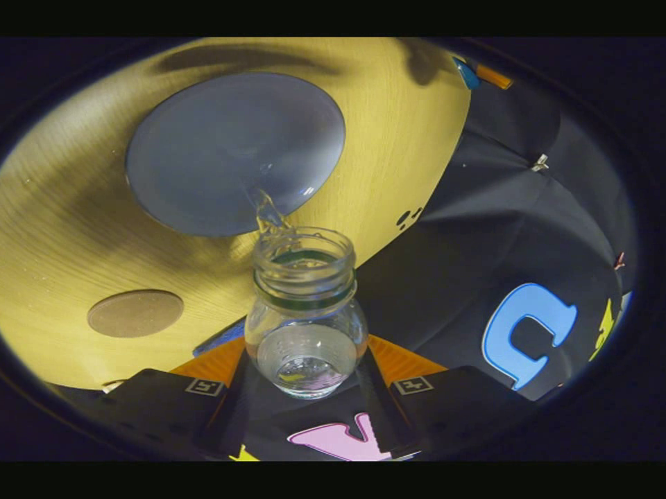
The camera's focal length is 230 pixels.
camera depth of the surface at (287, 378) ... 95 millimeters
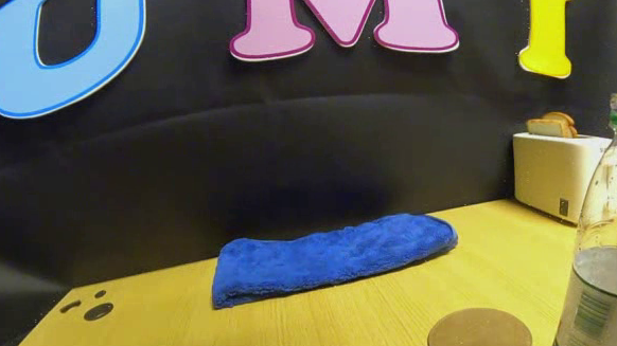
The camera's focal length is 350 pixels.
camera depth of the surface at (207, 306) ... 389 millimeters
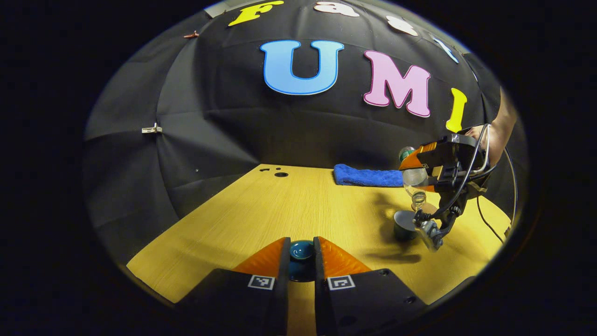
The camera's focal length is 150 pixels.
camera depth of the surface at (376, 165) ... 614 millimeters
